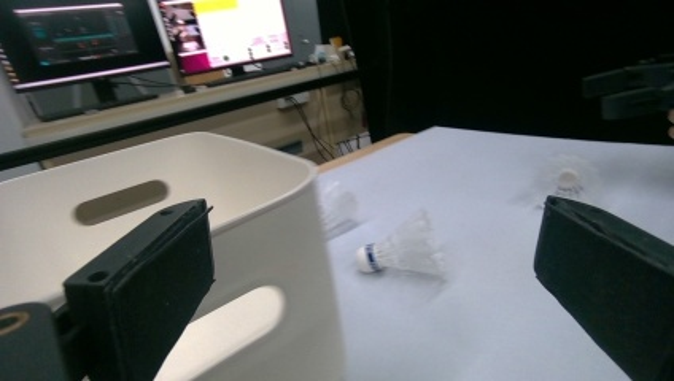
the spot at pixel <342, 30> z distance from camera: 2114 millimeters
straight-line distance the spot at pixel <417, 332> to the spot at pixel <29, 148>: 1146 millimeters
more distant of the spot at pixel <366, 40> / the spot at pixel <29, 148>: The spot at pixel <366, 40>
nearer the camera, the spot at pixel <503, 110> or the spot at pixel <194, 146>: The spot at pixel <194, 146>
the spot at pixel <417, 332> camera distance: 259 millimeters
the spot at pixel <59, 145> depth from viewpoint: 965 millimeters
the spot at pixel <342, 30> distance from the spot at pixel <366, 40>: 640 millimeters
